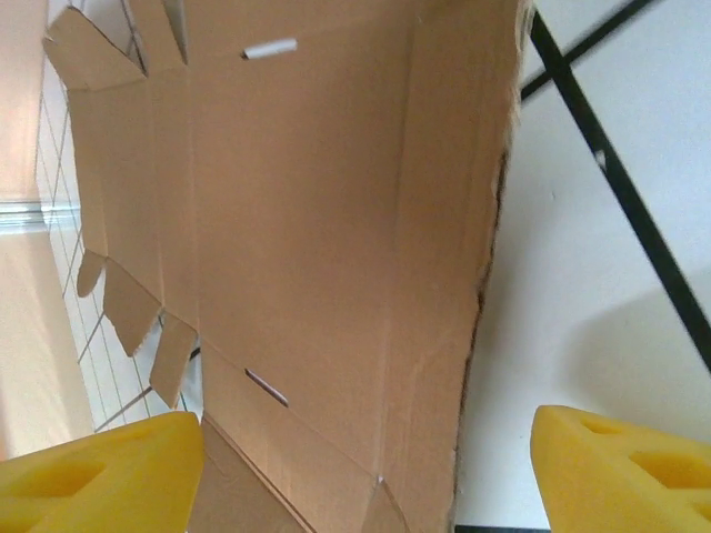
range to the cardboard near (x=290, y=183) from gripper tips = 4.2 in
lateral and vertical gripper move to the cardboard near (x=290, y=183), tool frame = left 1.1 in, up 1.0 in
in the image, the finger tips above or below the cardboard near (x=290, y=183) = below
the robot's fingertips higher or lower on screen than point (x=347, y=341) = lower
